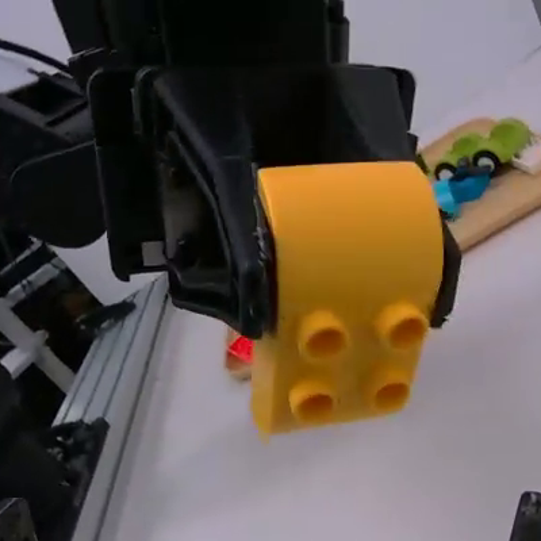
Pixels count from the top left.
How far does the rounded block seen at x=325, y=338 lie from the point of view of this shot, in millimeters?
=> The range from the camera to the rounded block seen at x=325, y=338 is 98 mm.
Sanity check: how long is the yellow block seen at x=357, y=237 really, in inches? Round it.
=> Measured end to end, the yellow block seen at x=357, y=237 is approximately 2 in.
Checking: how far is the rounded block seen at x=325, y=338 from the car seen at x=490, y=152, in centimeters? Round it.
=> As the crow flies, the rounded block seen at x=325, y=338 to the car seen at x=490, y=152 is 49 cm.
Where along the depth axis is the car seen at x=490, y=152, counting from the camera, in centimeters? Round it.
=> The z-distance from the camera to the car seen at x=490, y=152 is 51 cm.
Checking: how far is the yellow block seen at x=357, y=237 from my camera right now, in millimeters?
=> In camera coordinates, the yellow block seen at x=357, y=237 has a depth of 92 mm.
